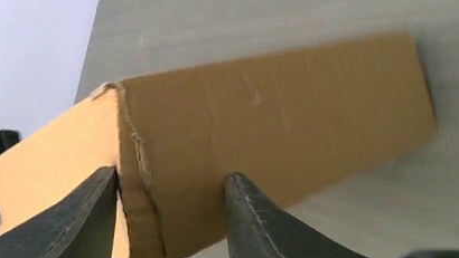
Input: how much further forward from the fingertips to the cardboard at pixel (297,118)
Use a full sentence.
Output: The forward offset of the cardboard at pixel (297,118) from the gripper's fingertips along the approach axis is 33 millimeters.
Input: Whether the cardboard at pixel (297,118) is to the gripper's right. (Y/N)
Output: Y
